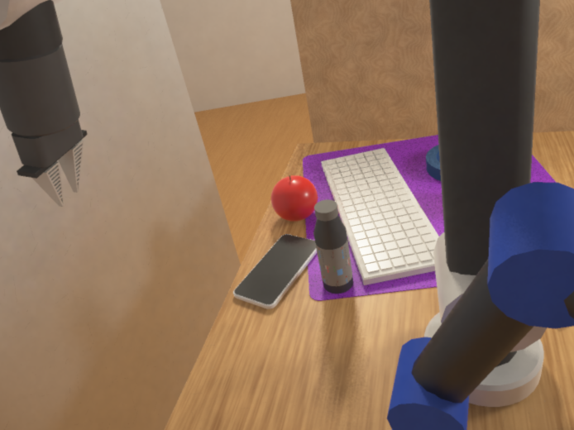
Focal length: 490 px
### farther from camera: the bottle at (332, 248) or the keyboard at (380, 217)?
The keyboard

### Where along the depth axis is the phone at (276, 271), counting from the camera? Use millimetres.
749 millimeters

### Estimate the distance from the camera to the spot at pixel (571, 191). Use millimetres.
304 millimeters

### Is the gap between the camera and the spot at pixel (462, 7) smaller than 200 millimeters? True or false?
False

